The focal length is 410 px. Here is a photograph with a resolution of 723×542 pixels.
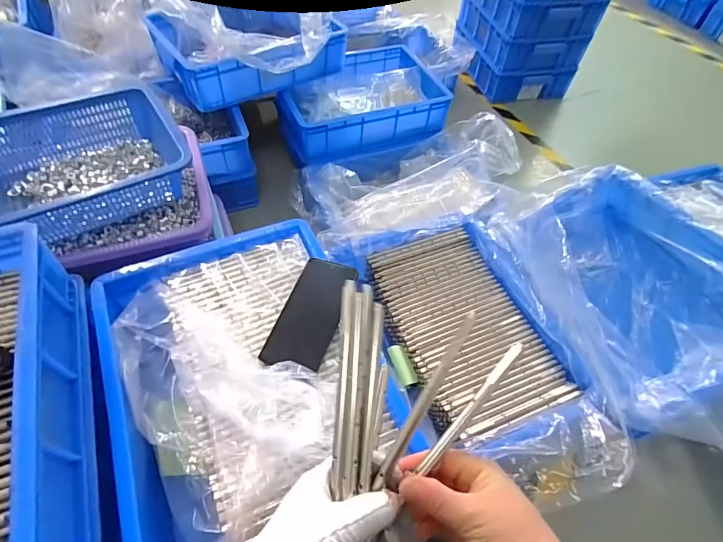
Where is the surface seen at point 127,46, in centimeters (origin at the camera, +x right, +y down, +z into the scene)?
(-57.3, -54.9, 100.7)

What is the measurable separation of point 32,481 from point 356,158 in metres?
0.91

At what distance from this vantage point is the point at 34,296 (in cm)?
41.0

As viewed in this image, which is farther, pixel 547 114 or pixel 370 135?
pixel 547 114

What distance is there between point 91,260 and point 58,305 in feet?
0.52

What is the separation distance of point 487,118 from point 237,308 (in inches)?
27.47

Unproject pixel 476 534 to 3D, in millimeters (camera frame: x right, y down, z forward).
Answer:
(73, 168, 262)

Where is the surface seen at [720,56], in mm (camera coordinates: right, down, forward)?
(1615, -968, 1854)

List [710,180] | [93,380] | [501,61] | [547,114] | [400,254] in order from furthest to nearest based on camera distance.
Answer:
[547,114] > [501,61] > [710,180] > [400,254] > [93,380]

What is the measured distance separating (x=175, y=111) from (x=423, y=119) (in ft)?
2.00

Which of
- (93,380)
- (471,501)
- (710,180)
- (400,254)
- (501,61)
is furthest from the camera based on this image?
(501,61)

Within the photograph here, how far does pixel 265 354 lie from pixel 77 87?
80.5 cm

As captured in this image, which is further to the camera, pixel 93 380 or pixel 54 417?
pixel 93 380

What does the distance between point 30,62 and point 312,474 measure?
99.0 cm

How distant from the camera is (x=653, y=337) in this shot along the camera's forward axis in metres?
0.70

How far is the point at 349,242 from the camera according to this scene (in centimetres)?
73.5

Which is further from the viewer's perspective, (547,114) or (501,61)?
(547,114)

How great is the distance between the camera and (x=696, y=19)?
6.240 ft

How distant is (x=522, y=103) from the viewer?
59.57 inches

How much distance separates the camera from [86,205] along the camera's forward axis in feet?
1.98

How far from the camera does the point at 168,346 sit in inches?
18.76

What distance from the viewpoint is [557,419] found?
0.55 meters

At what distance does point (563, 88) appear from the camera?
56.51 inches
